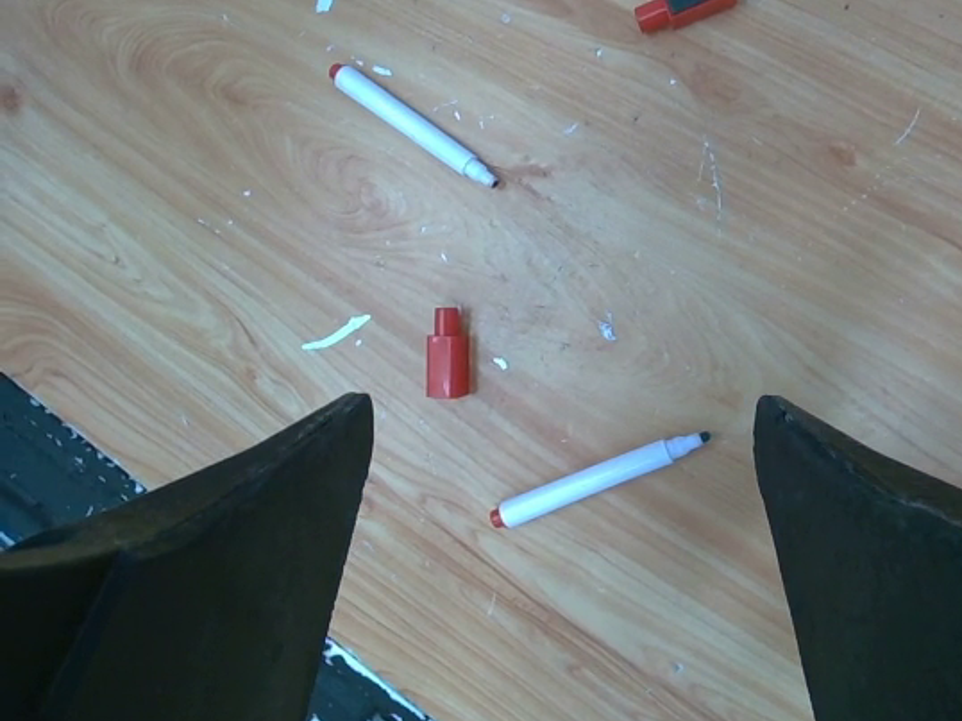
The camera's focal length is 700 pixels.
is the red cap seen at [447, 347] on the gripper's right side -> No
If the gripper were to line up with the white pen seen at [657, 455], would it shift left or right? -> Right
Along the line the hand is pointing, how far ahead of the fingertips does the red cap seen at [447, 347] lie? -> 77 mm
What is the forward (approach-axis) distance from the jaw tips to the white pen seen at [657, 455]? -> 39 mm
